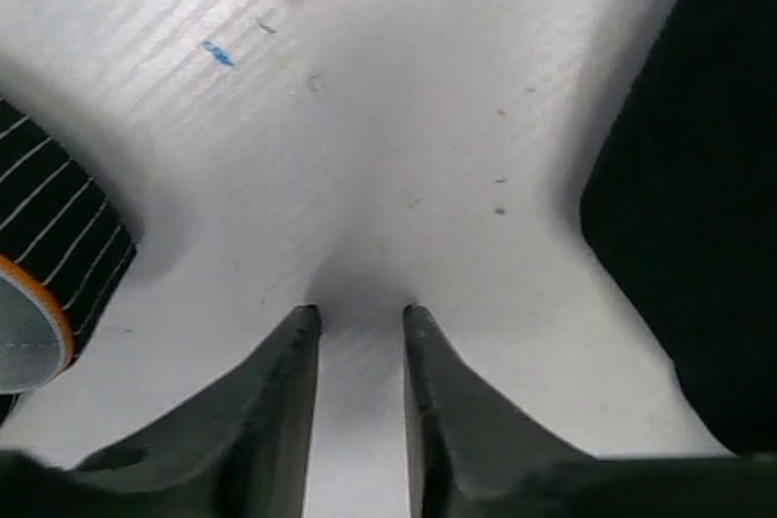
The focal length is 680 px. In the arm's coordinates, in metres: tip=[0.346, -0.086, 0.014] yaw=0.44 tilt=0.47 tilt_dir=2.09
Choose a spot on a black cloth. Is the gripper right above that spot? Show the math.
Black cloth: pixel (762, 207)
Going straight down, the gripper lands at: (363, 313)
Offset right in the image ≈ 0.079 m
Offset up in the image ≈ 0.028 m
Image right, in the arm's axes = (cos(yaw), sin(yaw)) = (cos(0.44), sin(0.44)) = (0.905, 0.426)
Image up, in the arm's axes = (-sin(yaw), cos(yaw)) = (-0.426, 0.905)
Move = offset right × image right + offset up × image up = 0.079 × (0.905, 0.426) + 0.028 × (-0.426, 0.905) = (0.060, 0.059) m
New position = tip + move = (0.346, -0.086) + (0.060, 0.059) = (0.406, -0.027) m
Distance to move = √(0.060² + 0.059²) = 0.084 m
Lined up (within 0.02 m)? 0.084 ≥ 0.02, so no
